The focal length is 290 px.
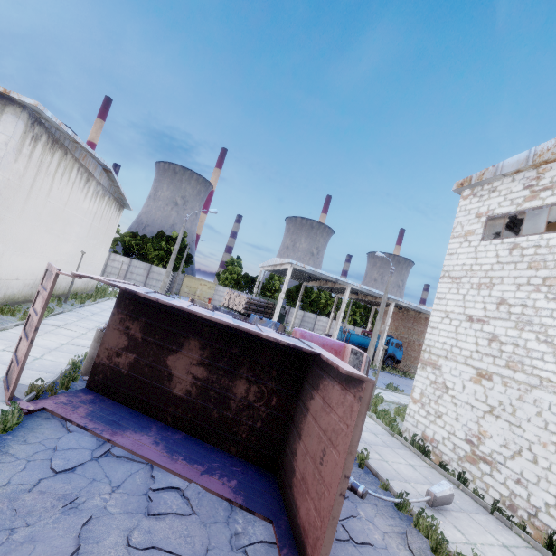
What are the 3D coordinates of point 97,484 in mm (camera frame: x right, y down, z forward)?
(-3066, 3499, 4955)

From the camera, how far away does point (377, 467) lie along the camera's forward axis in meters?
8.62

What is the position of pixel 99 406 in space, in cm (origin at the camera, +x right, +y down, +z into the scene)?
(-437, 315, 715)

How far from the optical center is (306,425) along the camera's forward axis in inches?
226

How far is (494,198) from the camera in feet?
37.0

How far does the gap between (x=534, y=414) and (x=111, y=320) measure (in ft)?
39.6

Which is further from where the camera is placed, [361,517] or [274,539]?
[361,517]

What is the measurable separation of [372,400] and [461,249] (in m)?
8.14

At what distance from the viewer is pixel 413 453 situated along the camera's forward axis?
418 inches

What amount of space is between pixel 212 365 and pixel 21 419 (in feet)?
12.5

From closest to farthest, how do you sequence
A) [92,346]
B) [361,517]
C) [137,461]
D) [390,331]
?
[137,461], [361,517], [92,346], [390,331]

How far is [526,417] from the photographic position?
823 centimetres

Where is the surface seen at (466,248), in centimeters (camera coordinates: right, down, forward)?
(774, -122, 1184)

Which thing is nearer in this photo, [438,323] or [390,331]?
[438,323]

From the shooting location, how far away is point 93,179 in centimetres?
1805

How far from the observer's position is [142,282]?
41.9 metres

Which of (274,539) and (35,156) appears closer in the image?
(274,539)

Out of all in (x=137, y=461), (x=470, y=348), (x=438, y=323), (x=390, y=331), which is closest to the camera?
(x=137, y=461)

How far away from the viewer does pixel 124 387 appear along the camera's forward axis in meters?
7.62

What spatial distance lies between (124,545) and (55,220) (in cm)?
1619

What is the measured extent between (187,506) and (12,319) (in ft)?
38.9

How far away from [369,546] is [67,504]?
5204mm

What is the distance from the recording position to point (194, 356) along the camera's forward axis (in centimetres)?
734
